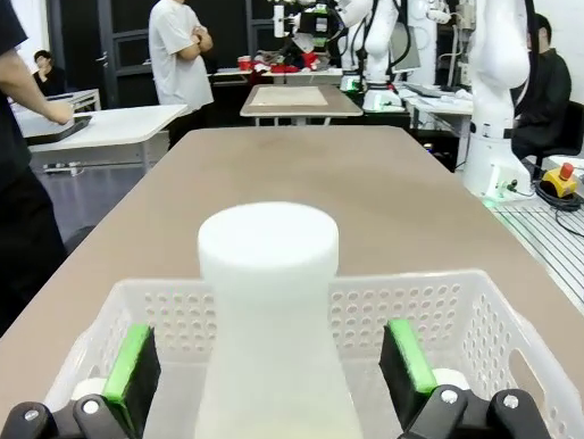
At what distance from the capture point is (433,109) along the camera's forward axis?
197.7cm

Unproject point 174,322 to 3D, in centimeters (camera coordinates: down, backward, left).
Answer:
(8.0, -30.2, 9.0)

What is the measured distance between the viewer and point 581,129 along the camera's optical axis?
222.9 centimetres

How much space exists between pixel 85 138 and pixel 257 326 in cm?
117.4

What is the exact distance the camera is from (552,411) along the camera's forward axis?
0.596ft

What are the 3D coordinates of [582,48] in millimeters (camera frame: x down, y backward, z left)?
(-1397, -2583, -2422)

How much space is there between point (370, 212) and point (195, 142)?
1.794 ft

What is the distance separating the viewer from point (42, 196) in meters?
1.03

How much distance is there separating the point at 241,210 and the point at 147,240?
0.39 metres

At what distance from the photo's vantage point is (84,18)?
408.0cm

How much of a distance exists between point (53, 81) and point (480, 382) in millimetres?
4737

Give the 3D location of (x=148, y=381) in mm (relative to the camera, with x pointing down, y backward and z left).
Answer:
(56, -127, 49)

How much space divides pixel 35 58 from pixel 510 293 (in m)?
4.49

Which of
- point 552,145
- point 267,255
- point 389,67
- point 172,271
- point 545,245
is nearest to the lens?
point 267,255

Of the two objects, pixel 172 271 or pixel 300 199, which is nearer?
pixel 172 271

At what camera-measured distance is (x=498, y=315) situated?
26.5 cm

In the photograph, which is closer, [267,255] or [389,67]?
[267,255]

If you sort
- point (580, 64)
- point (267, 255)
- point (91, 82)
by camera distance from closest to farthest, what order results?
point (267, 255)
point (580, 64)
point (91, 82)

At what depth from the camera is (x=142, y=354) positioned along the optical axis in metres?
0.13

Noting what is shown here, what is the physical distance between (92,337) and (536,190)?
1.11m

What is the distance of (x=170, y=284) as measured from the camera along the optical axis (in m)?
0.29

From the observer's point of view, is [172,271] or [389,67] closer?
[172,271]

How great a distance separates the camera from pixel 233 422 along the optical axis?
0.16m
